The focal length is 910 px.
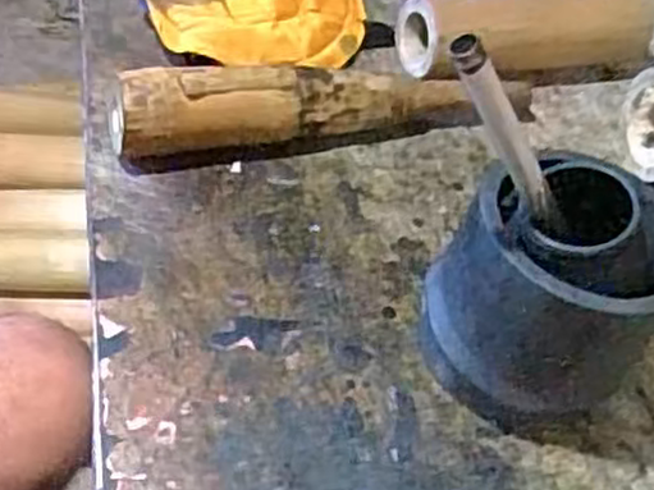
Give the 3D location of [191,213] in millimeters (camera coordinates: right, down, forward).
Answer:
(-79, -18, 519)

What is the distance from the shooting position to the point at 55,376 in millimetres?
490

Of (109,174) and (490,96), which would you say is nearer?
(490,96)

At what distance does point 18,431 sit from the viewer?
18.57 inches

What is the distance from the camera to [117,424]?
0.421 metres

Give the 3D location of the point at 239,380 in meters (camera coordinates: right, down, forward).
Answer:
(-0.045, 0.068, 0.452)

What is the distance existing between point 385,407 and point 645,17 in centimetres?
36.5

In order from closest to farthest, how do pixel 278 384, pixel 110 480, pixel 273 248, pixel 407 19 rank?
1. pixel 110 480
2. pixel 278 384
3. pixel 273 248
4. pixel 407 19

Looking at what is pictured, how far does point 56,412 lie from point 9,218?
58.1 cm

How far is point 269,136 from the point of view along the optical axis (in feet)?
1.811

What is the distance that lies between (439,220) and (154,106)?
0.181 m

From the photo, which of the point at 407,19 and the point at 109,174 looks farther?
the point at 407,19

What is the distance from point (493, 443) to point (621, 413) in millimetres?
76

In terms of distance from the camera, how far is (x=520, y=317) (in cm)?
42.3

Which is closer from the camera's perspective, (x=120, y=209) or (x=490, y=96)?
(x=490, y=96)

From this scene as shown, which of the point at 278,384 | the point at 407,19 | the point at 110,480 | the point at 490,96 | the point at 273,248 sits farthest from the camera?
the point at 407,19

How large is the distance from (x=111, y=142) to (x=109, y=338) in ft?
0.454

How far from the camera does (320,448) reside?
0.438 m

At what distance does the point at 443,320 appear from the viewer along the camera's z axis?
460 millimetres

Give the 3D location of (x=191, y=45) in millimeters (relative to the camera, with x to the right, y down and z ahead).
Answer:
(-91, -132, 599)

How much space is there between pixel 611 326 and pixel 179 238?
23.0 cm

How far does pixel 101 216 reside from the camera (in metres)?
0.505

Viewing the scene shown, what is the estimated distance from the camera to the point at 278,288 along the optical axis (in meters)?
0.495
